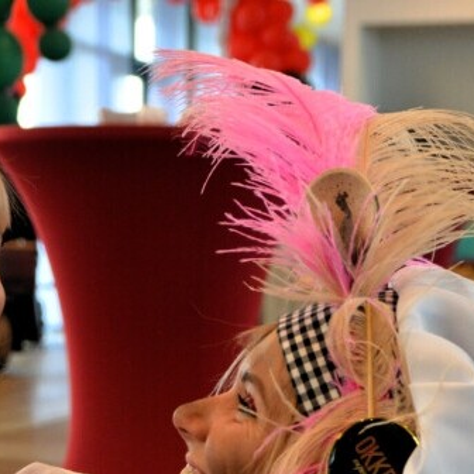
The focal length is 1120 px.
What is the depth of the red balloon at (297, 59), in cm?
705.5
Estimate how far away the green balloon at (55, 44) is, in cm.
426.2
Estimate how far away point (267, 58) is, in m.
6.61
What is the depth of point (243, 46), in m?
6.59
